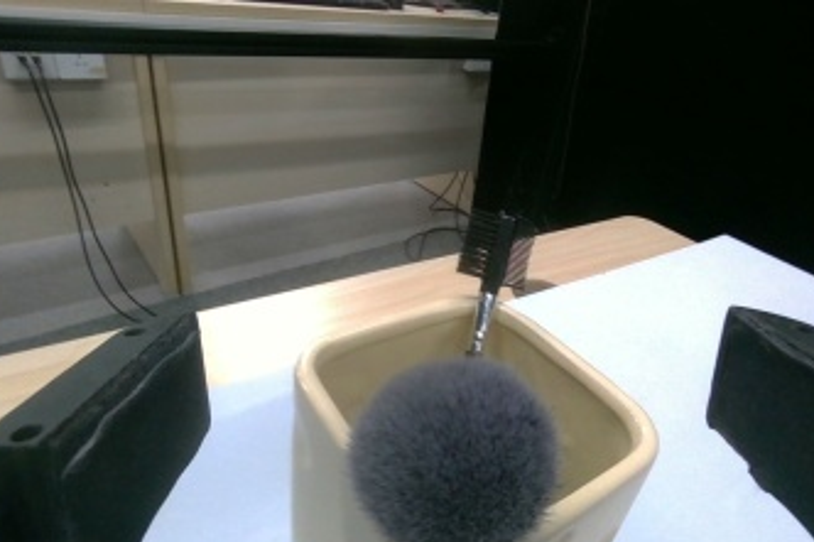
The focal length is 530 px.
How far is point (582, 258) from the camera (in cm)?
50.7
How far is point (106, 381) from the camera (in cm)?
6.8
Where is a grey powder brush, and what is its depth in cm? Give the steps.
Position in the image: (454, 462)
Edges: (378, 523), (535, 393)
Span in the image = sqrt((535 - 378)^2 + (523 - 393)^2) = 204 px
Actual span: about 3.1 cm
Distance = focal length * actual span / span in the image = 530 * 3.1 / 204 = 8.1 cm
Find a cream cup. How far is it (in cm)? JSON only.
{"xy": [601, 489], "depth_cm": 12.2}
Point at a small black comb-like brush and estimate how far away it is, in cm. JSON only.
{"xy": [494, 251], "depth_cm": 17.7}
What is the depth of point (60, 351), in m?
0.32
